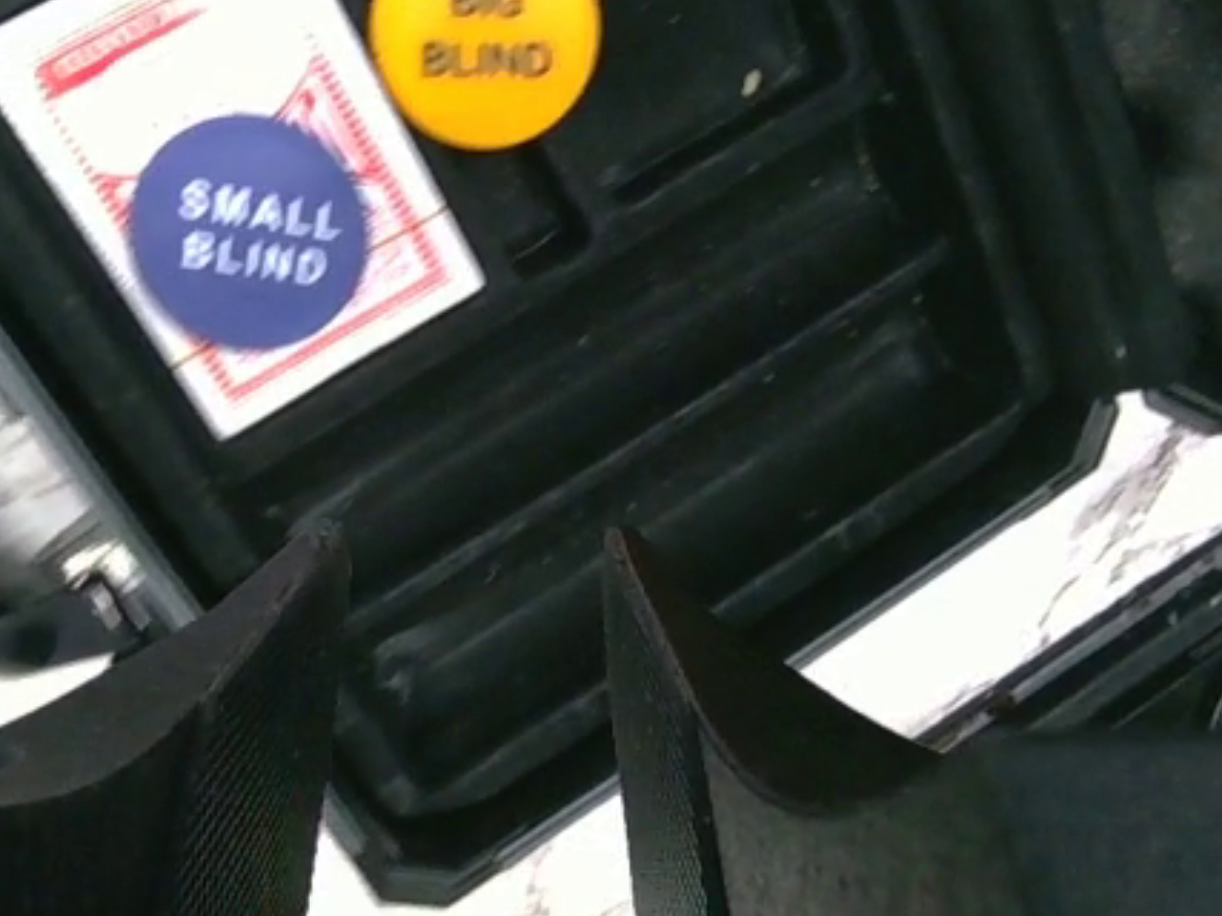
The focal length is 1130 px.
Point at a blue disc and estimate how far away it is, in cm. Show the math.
Position in the image: (250, 233)
Opposite edges: (250, 115), (250, 347)
Size in pixels = 347 - 115 = 232 px
Real size ≈ 4.6 cm
Distance = focal length · real size / size in pixels = 1130 · 4.6 / 232 = 22.4 cm
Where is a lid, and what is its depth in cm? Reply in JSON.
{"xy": [1003, 107], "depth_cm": 24.9}
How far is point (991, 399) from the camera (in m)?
0.29
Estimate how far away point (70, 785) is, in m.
0.06
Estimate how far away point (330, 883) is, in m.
0.30
